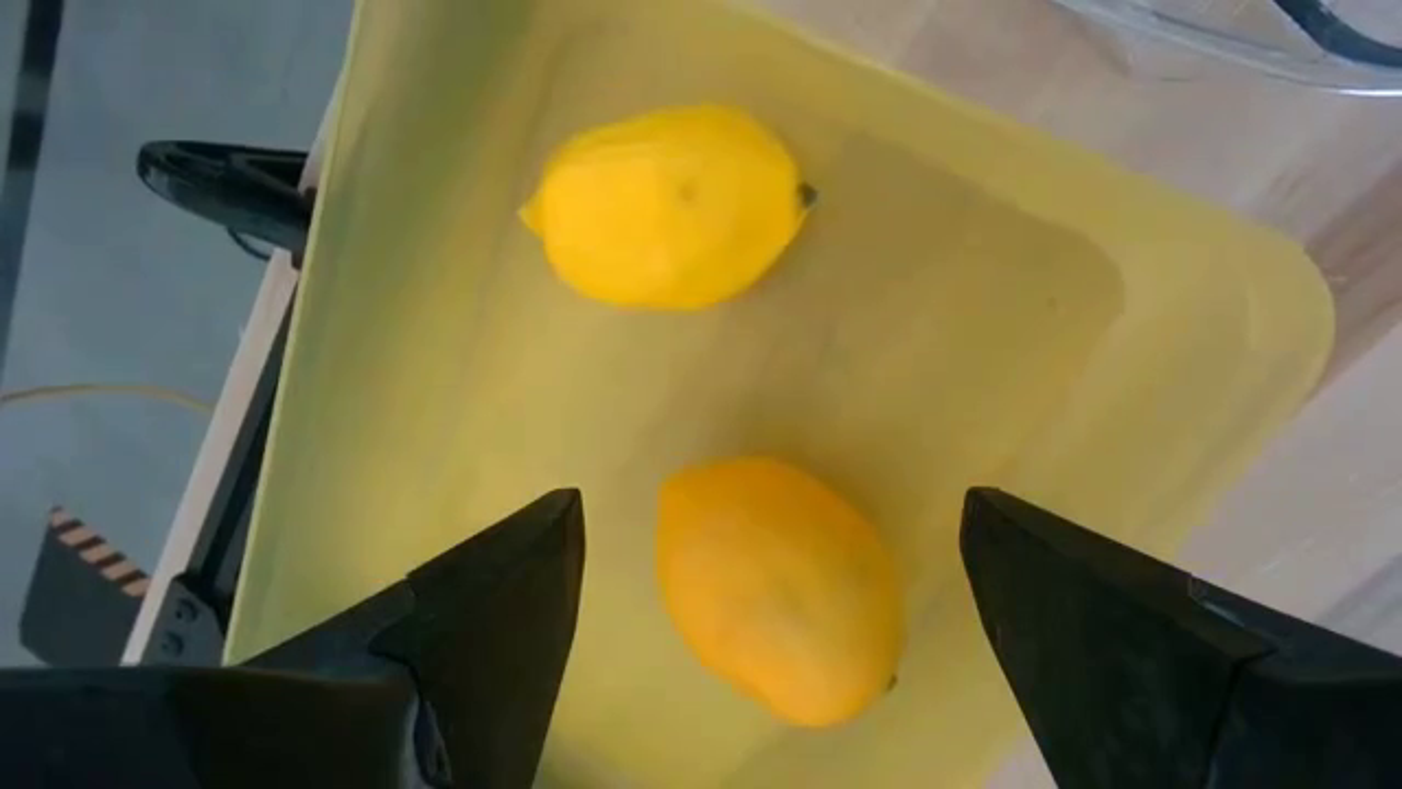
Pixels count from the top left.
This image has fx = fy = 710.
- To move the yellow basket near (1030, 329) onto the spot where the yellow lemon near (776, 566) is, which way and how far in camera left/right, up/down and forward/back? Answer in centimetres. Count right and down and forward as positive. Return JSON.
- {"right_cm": -6.8, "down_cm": 5.8, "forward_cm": -1.5}
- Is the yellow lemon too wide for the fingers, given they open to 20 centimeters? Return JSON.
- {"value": false}
